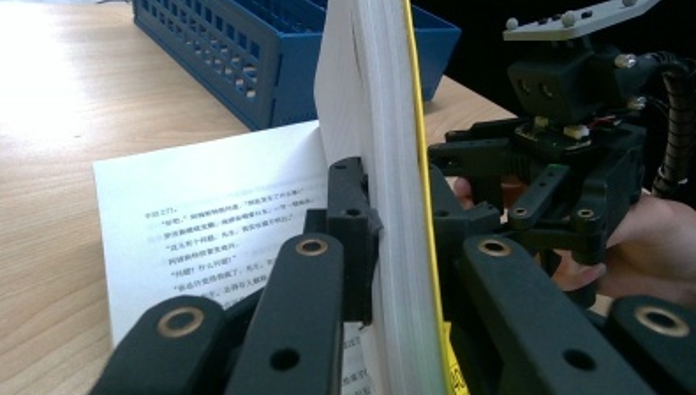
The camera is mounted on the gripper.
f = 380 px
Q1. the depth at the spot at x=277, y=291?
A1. 64 mm

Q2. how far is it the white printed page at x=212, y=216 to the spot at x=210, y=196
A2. 10 mm

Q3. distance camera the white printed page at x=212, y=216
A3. 184 mm

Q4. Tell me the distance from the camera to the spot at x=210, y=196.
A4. 188 mm

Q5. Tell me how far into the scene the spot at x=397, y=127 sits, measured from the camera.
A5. 86 mm

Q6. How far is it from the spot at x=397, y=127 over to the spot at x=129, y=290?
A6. 146 mm

